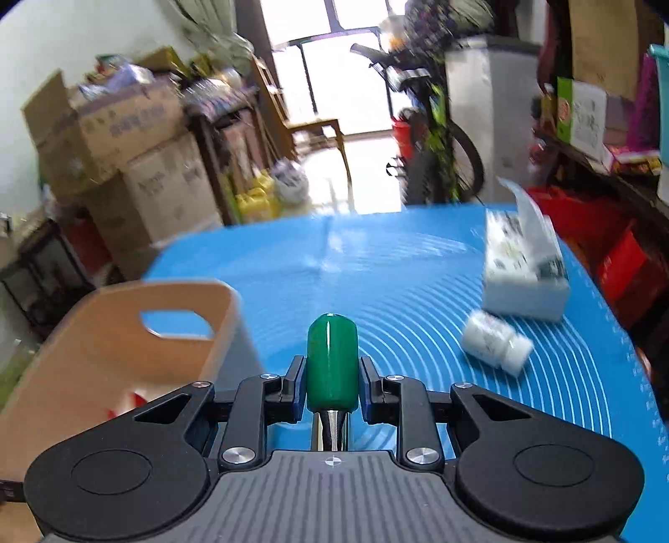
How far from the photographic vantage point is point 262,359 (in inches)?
12.00

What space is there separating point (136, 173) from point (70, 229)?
1.095ft

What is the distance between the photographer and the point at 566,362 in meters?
0.225

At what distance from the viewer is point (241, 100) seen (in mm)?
1285

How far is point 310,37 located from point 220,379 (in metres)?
3.115

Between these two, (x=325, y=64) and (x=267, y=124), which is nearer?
(x=267, y=124)

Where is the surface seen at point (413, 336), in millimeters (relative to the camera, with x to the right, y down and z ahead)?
(77, 42, 292)

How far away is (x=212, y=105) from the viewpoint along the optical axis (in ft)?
3.213

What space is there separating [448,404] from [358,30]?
3163 mm

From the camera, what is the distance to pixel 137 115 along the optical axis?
0.693m

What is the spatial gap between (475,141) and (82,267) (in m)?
1.774

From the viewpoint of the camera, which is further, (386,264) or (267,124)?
(267,124)

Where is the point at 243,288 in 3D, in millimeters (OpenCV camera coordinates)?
(-120, -6, 404)

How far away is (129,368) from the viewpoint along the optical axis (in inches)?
10.98

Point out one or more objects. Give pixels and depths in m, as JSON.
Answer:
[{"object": "bin", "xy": [105, 334], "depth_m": 0.253}]

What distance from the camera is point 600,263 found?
669 mm

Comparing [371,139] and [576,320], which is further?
[371,139]

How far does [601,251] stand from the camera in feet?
2.213
